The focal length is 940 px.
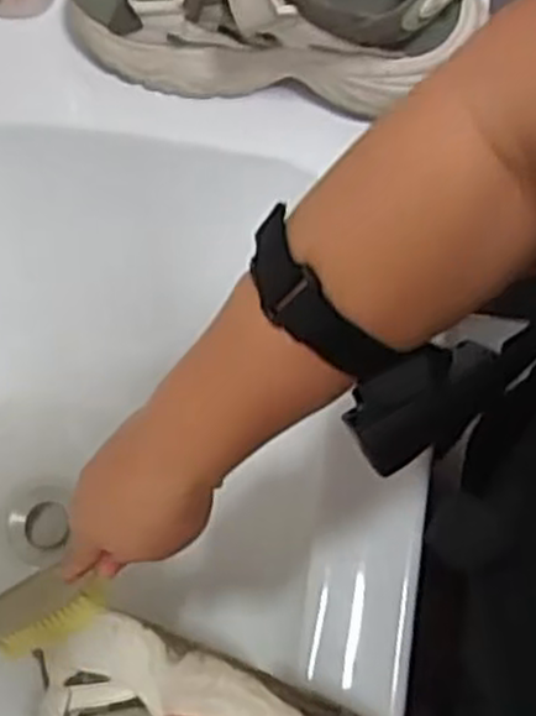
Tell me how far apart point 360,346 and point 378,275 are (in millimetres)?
32

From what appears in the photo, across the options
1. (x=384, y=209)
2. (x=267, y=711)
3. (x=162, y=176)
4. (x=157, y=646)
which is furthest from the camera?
(x=162, y=176)

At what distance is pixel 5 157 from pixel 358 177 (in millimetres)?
313

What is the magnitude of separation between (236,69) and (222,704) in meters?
0.39

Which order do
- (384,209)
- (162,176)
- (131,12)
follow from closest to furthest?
(384,209), (131,12), (162,176)

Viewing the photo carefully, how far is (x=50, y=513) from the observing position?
2.174 feet

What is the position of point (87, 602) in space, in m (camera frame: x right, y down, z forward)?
(-0.106, 0.144, 0.534)

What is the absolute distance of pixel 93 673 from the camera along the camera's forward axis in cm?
51.8

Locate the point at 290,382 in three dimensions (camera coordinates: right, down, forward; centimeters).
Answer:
(0.9, 1.1, 40.7)

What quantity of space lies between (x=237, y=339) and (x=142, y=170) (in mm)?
255

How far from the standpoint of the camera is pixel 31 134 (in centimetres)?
60.5

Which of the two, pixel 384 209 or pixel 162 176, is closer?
pixel 384 209

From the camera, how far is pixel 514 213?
36.2 cm

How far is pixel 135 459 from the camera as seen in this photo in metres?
0.44

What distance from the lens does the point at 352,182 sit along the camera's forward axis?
1.248ft

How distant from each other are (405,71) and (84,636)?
1.261 ft

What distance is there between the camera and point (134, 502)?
0.44 m

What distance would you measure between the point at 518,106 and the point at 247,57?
0.29m

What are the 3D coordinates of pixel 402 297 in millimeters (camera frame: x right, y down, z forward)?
(53, -23, 383)

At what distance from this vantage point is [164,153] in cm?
62.6

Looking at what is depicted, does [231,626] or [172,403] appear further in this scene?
[231,626]

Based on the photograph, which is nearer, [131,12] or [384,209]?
[384,209]

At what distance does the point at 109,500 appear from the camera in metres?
0.45
